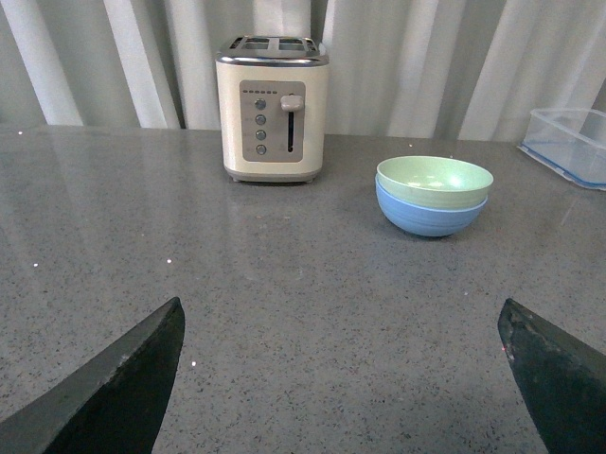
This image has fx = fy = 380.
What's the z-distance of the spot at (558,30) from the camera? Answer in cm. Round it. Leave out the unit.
68
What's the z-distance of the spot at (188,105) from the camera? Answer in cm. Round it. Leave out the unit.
76
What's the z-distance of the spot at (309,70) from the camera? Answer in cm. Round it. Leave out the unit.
48
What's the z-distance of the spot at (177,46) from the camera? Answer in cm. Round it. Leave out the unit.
70
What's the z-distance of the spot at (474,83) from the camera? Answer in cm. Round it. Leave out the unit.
74
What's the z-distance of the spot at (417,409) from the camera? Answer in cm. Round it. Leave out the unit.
27
